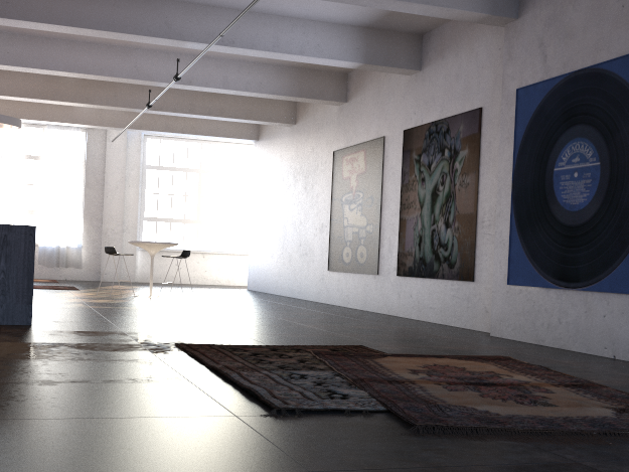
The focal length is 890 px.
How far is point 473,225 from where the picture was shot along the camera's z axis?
1084cm

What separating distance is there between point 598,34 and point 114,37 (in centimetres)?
609

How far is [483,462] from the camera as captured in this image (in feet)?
11.1

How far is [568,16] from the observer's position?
8.84m

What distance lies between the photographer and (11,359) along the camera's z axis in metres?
5.89

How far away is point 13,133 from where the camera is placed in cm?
2163

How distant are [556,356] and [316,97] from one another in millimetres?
8360

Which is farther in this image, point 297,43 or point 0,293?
point 297,43

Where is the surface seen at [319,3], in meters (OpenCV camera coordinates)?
(0.06, -2.91, 11.26)

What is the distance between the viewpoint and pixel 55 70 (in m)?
13.8

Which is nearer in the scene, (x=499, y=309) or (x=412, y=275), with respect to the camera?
(x=499, y=309)

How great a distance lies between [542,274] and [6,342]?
514 centimetres

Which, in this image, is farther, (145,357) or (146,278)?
(146,278)

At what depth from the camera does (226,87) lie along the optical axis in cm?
1462

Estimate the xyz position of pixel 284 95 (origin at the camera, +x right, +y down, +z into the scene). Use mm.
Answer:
(-505, -2342, 14942)

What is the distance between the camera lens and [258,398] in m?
4.60

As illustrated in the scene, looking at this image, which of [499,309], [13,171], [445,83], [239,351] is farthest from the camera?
[13,171]

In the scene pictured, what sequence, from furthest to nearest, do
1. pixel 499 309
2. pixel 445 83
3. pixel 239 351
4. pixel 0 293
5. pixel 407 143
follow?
1. pixel 407 143
2. pixel 445 83
3. pixel 499 309
4. pixel 0 293
5. pixel 239 351

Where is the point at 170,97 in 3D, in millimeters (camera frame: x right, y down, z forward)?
(-2761, -2657, 17220)

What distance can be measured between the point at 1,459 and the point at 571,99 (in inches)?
274

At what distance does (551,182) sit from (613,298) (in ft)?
5.00

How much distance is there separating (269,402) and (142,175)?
19.0 metres

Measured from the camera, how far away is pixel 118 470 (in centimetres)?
302
